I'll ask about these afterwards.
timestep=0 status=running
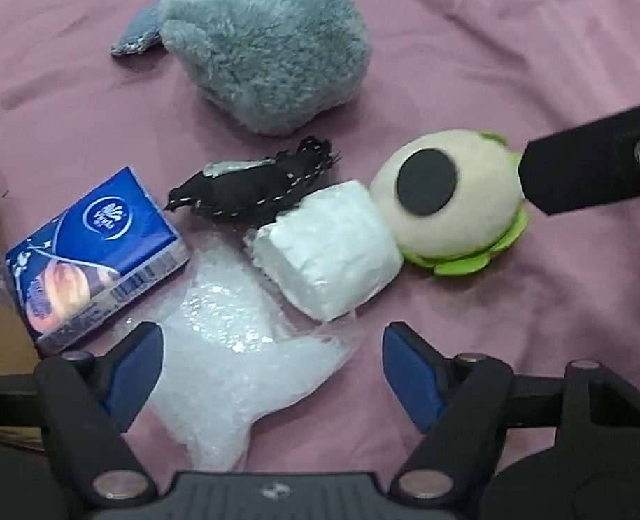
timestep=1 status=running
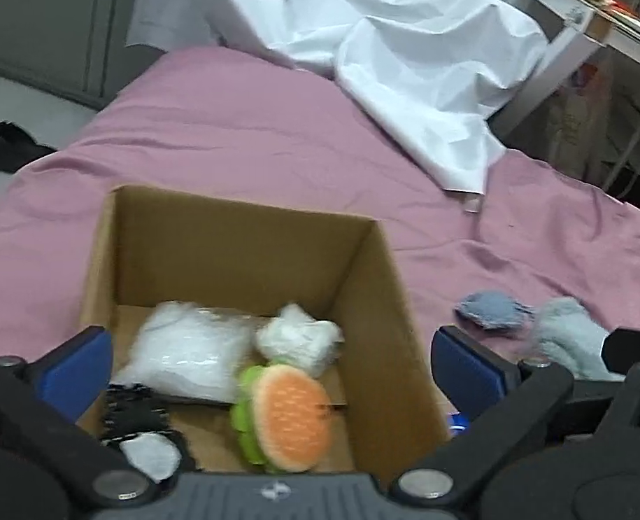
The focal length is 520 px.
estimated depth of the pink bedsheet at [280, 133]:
523mm
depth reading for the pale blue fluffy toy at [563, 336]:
314mm
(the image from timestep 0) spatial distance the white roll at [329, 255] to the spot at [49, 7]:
309mm
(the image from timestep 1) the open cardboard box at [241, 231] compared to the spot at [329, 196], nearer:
the open cardboard box at [241, 231]
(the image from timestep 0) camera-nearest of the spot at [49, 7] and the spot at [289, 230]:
the spot at [289, 230]
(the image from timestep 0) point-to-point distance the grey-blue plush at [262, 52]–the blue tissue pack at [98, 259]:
101mm
